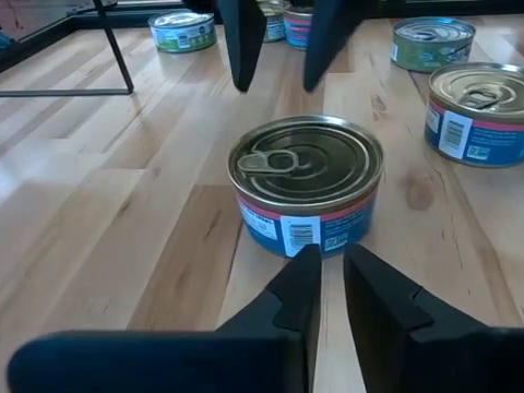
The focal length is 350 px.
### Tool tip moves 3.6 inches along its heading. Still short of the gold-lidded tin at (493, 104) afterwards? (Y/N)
Y

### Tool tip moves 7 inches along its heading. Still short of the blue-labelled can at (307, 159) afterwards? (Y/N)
N

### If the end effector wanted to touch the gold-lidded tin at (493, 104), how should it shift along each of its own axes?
right: 4.6 inches, then up: 1.4 inches, then forward: 5.8 inches

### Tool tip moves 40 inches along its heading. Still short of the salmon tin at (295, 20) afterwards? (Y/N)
N

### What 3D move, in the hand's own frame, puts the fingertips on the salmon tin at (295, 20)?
left: 0.9 inches, then up: 4.5 inches, then forward: 14.8 inches

